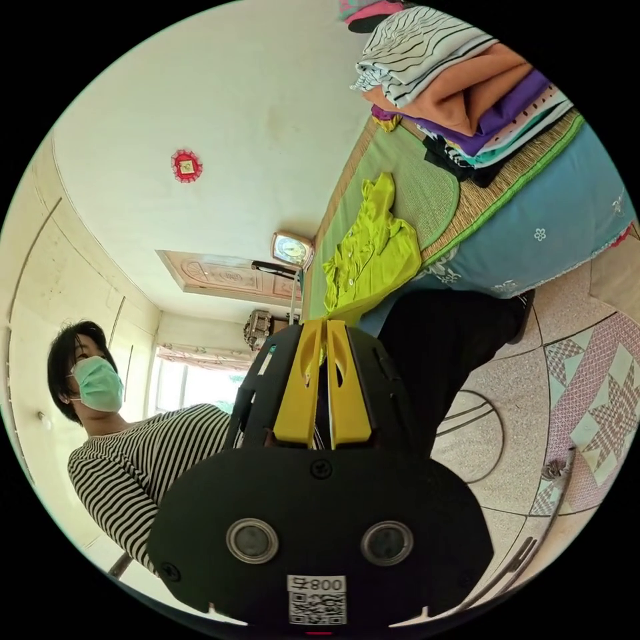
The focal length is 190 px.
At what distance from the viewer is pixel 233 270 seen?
80.93 inches

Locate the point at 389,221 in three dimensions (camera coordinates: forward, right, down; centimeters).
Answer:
(42.1, 16.8, -26.4)

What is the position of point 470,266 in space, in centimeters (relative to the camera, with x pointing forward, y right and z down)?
(25.6, 25.3, -10.2)

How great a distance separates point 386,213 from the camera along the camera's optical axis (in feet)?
1.42

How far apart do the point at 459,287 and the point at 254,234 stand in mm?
1589

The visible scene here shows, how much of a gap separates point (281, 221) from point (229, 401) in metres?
3.31

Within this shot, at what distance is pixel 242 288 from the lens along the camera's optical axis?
2.48m

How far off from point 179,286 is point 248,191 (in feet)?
6.75

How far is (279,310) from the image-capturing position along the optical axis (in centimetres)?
288.4

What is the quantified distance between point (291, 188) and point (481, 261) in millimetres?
1235

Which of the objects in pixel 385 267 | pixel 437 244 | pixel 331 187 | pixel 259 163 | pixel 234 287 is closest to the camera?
pixel 437 244

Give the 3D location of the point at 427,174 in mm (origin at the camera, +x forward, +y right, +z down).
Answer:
(290, 225, -326)

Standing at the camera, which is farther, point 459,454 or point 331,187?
point 331,187

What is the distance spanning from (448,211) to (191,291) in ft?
10.33

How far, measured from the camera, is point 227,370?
311.3 centimetres

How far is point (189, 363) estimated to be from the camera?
9.721 ft

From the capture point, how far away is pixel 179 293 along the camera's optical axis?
8.020 feet

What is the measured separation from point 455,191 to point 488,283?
182 mm

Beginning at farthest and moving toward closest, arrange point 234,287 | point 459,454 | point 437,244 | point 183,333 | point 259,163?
point 183,333, point 234,287, point 259,163, point 459,454, point 437,244

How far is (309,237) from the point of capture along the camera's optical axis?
1.48 metres

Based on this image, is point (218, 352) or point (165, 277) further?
point (218, 352)

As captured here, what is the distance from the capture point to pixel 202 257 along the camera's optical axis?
1792 mm

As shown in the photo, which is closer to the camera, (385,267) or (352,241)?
(385,267)
